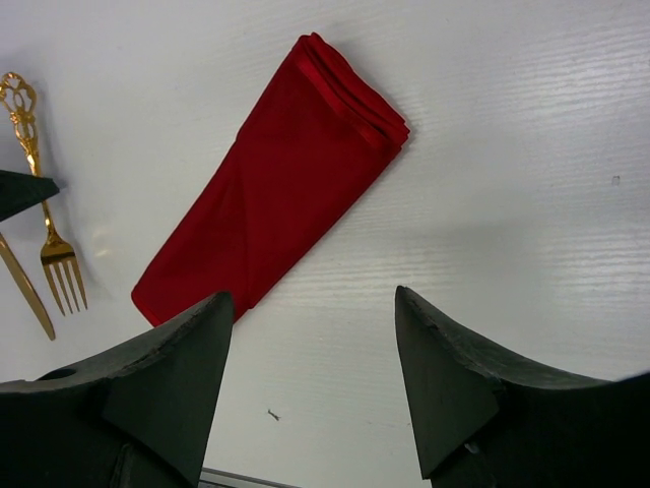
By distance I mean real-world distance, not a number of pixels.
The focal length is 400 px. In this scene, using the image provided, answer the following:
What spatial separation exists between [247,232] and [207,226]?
0.033m

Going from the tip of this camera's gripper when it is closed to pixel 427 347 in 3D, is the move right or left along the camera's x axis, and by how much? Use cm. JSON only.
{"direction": "right", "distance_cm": 3.1}

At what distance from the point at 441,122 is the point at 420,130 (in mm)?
12

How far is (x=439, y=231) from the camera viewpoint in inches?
9.57

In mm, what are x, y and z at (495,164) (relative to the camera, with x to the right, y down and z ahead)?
(94, -46, 222)

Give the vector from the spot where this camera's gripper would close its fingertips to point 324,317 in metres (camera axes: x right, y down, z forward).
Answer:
(0.003, 0.031, 0.139)

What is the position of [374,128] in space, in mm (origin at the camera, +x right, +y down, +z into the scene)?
(26, -65, 222)

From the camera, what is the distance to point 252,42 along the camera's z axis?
0.839 feet

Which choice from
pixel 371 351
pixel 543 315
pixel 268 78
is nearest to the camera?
pixel 543 315

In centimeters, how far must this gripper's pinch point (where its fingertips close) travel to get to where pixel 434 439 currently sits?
6.6

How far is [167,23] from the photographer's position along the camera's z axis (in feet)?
0.901

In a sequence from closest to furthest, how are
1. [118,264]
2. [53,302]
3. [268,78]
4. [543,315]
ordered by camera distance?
[543,315], [268,78], [118,264], [53,302]

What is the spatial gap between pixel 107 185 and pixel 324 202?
0.662 feet

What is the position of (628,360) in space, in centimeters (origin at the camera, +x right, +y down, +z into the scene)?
(16.9, 6.4, 22.3)

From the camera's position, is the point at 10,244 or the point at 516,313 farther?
the point at 10,244

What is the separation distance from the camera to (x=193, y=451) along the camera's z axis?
10.6 centimetres

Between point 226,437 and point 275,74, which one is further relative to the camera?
point 226,437

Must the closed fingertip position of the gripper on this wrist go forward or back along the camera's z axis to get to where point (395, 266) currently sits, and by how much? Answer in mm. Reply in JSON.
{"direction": "forward", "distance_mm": 110}

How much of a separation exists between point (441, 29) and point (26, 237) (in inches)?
16.22

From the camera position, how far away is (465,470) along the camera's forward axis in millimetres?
76

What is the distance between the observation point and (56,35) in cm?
31.3

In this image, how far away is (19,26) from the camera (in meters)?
0.324

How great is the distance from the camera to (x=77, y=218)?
1.170 feet

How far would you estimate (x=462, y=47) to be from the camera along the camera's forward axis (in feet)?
0.701

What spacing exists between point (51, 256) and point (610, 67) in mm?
438

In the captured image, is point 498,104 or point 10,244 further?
point 10,244

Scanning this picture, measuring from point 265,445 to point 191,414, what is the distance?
0.269 metres
